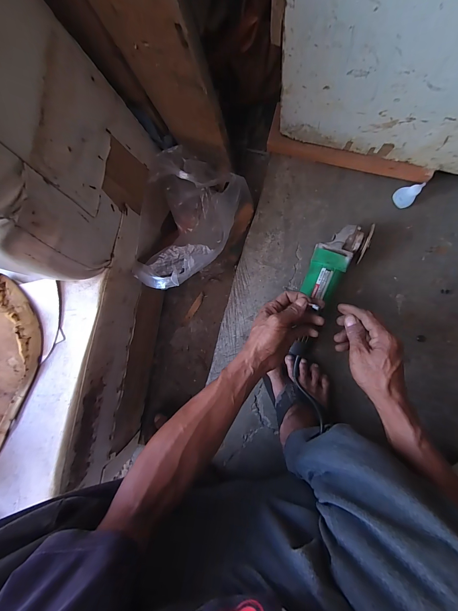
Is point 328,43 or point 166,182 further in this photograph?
point 166,182

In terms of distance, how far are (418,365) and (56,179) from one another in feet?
2.15

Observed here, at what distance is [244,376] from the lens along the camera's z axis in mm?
396

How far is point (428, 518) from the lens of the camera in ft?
0.69

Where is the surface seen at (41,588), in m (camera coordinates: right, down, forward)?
(-0.154, 0.232, 0.225)

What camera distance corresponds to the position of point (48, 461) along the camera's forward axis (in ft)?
1.42

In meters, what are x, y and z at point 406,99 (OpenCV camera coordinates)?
(0.223, -0.259, 0.344)

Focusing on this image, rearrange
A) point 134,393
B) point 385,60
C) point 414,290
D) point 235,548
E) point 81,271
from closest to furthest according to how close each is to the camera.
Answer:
point 385,60, point 235,548, point 81,271, point 414,290, point 134,393

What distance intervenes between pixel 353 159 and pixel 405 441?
1.525ft

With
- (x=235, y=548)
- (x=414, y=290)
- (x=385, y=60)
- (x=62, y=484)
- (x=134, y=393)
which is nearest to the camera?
(x=385, y=60)

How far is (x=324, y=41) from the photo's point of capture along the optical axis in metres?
0.30

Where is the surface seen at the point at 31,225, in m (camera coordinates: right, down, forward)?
(-0.224, -0.091, 0.311)

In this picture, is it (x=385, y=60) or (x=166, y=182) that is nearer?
(x=385, y=60)

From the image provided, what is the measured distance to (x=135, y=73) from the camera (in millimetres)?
378

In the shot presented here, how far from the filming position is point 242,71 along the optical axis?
1.743 feet

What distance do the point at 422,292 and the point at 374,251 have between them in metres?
0.12

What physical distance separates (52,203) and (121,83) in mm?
217

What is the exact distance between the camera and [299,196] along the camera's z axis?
0.54m

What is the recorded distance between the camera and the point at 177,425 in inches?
13.99

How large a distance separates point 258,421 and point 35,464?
1.298 ft

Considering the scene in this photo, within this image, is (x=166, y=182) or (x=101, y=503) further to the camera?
(x=166, y=182)

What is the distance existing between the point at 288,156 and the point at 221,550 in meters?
0.65

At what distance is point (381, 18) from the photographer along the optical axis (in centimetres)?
26.0
